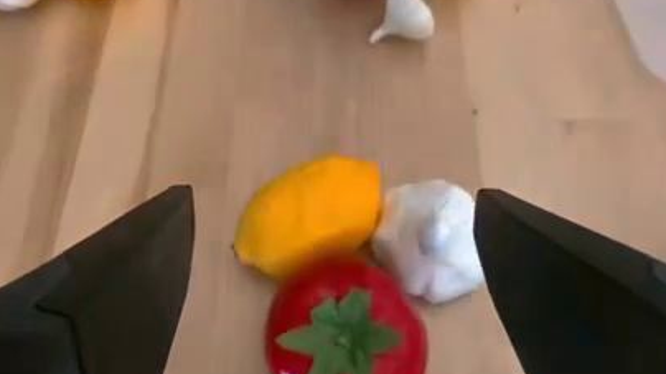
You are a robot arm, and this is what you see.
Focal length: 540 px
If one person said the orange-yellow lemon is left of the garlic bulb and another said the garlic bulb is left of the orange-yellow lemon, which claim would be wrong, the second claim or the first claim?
the second claim
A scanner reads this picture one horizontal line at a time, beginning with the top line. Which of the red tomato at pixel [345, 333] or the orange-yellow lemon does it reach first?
the orange-yellow lemon
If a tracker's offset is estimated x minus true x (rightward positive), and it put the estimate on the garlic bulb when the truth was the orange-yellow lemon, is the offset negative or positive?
positive
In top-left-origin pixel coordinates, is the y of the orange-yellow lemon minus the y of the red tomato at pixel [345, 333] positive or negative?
negative
